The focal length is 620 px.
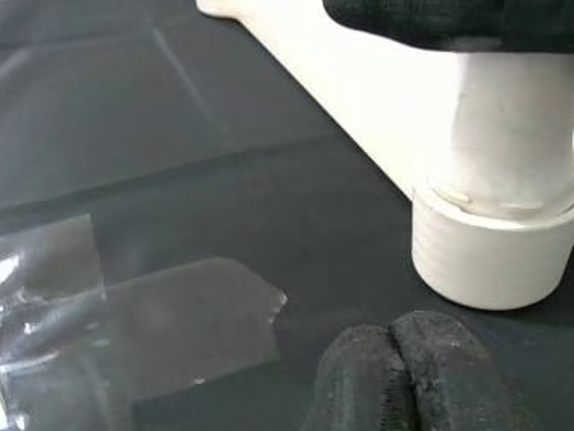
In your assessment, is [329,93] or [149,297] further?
[329,93]

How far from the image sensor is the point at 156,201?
25.6 cm

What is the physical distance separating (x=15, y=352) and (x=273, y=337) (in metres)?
0.08

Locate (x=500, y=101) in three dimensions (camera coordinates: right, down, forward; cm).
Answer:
(5.3, -2.8, 15.1)

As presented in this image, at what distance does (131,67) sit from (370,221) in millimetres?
193

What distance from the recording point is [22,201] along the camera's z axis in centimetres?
26.3

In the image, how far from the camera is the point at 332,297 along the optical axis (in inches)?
8.00

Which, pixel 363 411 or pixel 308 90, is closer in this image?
pixel 363 411

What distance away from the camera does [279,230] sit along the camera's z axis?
0.771 feet

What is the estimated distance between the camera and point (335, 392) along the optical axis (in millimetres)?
73

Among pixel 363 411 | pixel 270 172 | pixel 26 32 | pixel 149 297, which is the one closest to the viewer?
pixel 363 411

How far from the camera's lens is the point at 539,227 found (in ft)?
0.55

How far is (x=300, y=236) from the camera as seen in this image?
23.1cm

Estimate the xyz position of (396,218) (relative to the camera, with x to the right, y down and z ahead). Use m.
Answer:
(0.042, 0.001, 0.235)

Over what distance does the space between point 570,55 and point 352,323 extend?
0.10m

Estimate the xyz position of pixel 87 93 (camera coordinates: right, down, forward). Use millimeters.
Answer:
(-101, -62, 342)

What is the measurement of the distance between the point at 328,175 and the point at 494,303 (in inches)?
3.91

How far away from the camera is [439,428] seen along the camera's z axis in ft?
0.21

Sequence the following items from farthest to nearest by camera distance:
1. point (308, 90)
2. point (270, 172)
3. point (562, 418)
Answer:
point (308, 90) > point (270, 172) > point (562, 418)

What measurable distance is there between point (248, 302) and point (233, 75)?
0.18 metres

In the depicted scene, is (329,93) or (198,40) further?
(198,40)

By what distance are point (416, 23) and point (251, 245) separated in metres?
0.12

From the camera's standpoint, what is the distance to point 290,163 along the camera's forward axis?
10.71 inches
